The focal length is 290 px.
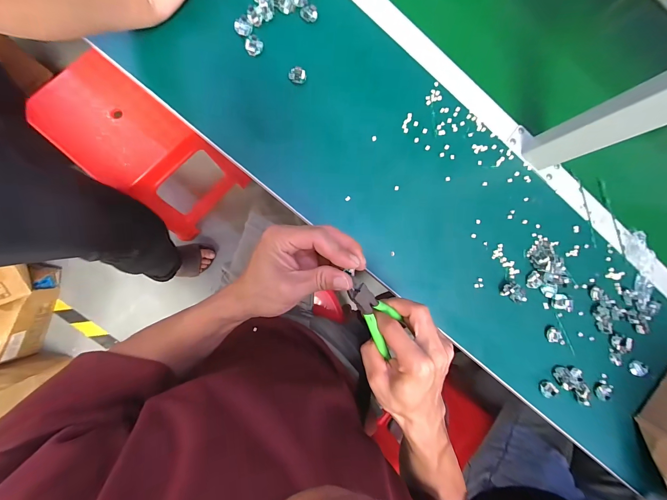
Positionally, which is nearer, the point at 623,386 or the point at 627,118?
the point at 627,118

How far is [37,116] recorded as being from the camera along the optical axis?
1.943 feet

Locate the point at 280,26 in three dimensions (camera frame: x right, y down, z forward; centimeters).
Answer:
(-7.5, -31.4, 40.9)

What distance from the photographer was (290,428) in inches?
9.73

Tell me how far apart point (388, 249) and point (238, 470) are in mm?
327

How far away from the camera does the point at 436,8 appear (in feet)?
4.456

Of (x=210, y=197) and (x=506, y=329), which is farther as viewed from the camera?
(x=210, y=197)

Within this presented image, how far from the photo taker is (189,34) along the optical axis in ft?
1.302

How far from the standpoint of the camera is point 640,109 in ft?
1.135

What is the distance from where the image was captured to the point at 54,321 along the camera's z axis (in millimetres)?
928

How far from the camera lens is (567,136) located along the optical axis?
40.3 cm

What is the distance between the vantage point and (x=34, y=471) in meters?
0.156

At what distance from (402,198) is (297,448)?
1.114 ft

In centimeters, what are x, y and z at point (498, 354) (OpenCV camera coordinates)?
(25.5, 16.2, 44.9)

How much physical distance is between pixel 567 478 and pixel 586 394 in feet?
1.050

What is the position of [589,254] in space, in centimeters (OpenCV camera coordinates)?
(41.8, 0.7, 47.4)

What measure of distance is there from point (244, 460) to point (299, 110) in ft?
1.356

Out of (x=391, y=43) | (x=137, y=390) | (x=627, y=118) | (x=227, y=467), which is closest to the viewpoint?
(x=227, y=467)

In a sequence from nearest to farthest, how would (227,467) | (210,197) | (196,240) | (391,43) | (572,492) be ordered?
(227,467)
(391,43)
(572,492)
(210,197)
(196,240)

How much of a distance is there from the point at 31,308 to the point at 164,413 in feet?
3.194

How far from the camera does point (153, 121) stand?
64.8 centimetres

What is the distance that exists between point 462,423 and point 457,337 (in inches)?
19.13

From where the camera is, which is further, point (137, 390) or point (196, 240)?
point (196, 240)
